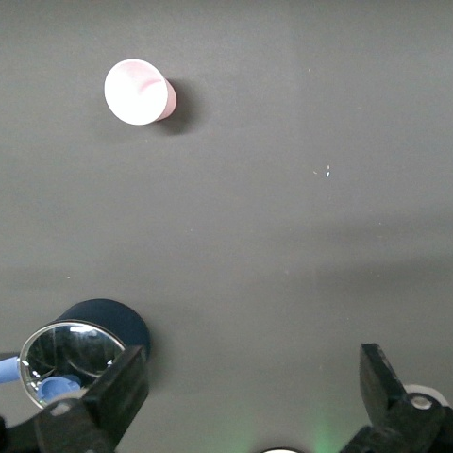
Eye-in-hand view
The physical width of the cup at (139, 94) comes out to 8.1 cm.
